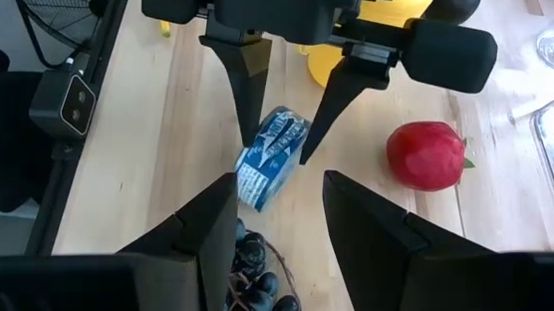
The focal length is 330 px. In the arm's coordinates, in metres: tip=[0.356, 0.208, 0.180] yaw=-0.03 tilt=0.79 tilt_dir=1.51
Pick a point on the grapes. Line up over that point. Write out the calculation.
Grapes: pixel (257, 278)
Where the gripper would land: (264, 242)
Offset right in the image ≈ -0.004 m
Offset up in the image ≈ -0.025 m
Image right, in the arm's axes = (cos(yaw), sin(yaw)) = (cos(-0.03), sin(-0.03)) = (1.000, -0.030)
Image up, in the arm's axes = (-sin(yaw), cos(yaw)) = (0.030, 1.000)
Move = offset right × image right + offset up × image up = -0.004 × (1.000, -0.030) + (-0.025) × (0.030, 1.000) = (-0.005, -0.025) m
New position = tip + move = (0.356, 0.208) + (-0.005, -0.025) = (0.351, 0.183) m
Distance to move = √((-0.005)² + (-0.025)²) = 0.025 m
Lined up before moving (within 0.02 m)? 0.025 ≥ 0.02, so no
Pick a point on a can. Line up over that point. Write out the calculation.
Can: pixel (273, 159)
Where the gripper would land: (264, 242)
Offset right in the image ≈ 0.005 m
Offset up in the image ≈ 0.051 m
Image right, in the arm's axes = (cos(yaw), sin(yaw)) = (cos(-0.03), sin(-0.03)) = (1.000, -0.030)
Image up, in the arm's axes = (-sin(yaw), cos(yaw)) = (0.030, 1.000)
Move = offset right × image right + offset up × image up = 0.005 × (1.000, -0.030) + 0.051 × (0.030, 1.000) = (0.007, 0.051) m
New position = tip + move = (0.356, 0.208) + (0.007, 0.051) = (0.363, 0.259) m
Distance to move = √(0.007² + 0.051²) = 0.051 m
Lined up before moving (within 0.02 m)? 0.051 ≥ 0.02, so no
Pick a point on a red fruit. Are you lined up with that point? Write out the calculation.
Red fruit: pixel (425, 155)
Where the gripper would land: (264, 242)
Offset right in the image ≈ 0.136 m
Offset up in the image ≈ 0.069 m
Image right, in the arm's axes = (cos(yaw), sin(yaw)) = (cos(-0.03), sin(-0.03)) = (1.000, -0.030)
Image up, in the arm's axes = (-sin(yaw), cos(yaw)) = (0.030, 1.000)
Move = offset right × image right + offset up × image up = 0.136 × (1.000, -0.030) + 0.069 × (0.030, 1.000) = (0.138, 0.065) m
New position = tip + move = (0.356, 0.208) + (0.138, 0.065) = (0.494, 0.273) m
Distance to move = √(0.138² + 0.065²) = 0.153 m
Lined up (within 0.02 m)? 0.153 ≥ 0.02, so no
